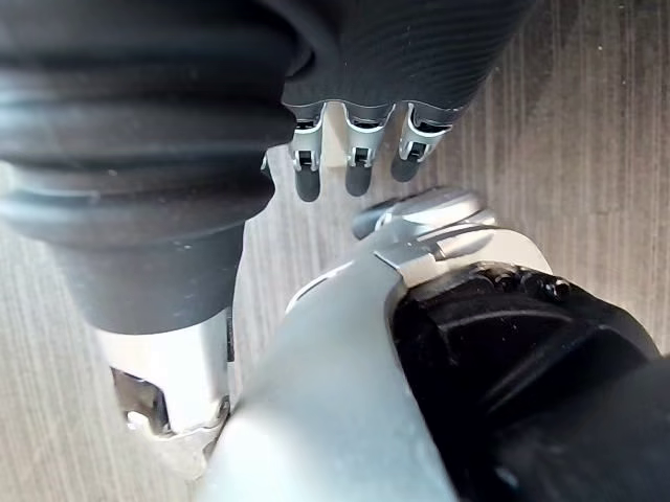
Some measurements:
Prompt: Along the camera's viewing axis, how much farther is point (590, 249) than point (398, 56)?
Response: about 47.3 centimeters

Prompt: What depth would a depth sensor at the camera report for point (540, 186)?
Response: about 52.4 centimeters

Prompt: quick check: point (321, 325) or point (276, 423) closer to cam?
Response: point (276, 423)

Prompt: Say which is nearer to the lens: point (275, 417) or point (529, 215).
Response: point (275, 417)

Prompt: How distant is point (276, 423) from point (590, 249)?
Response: about 66.1 centimeters

